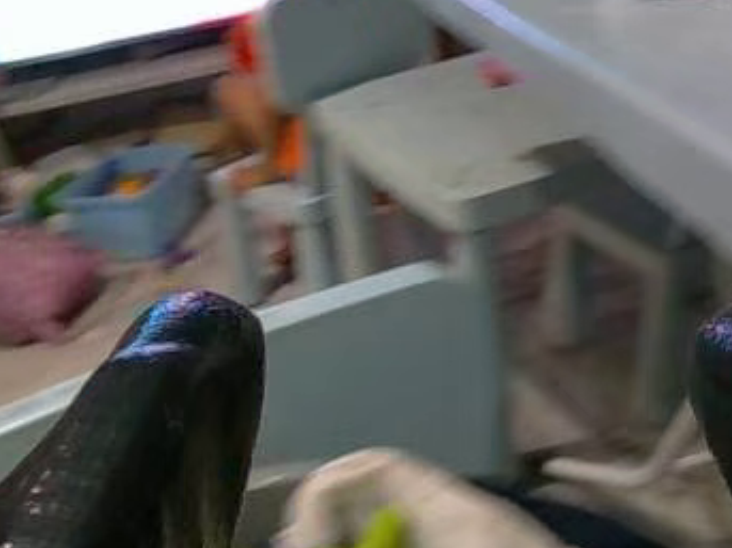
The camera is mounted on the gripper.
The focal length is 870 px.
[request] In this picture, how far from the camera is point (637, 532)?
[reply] 37.8 centimetres
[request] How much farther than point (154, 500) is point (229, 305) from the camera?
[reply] 3.5 centimetres
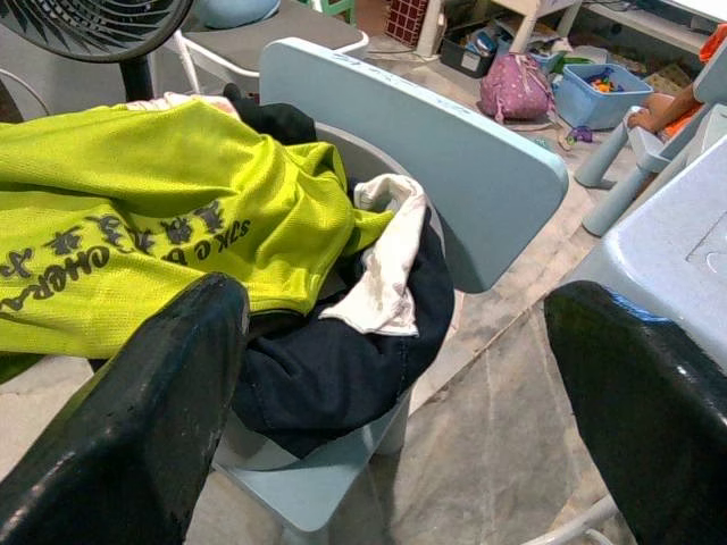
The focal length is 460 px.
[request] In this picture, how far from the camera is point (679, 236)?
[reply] 19.1 centimetres
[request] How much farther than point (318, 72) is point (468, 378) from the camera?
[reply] 50.0 centimetres
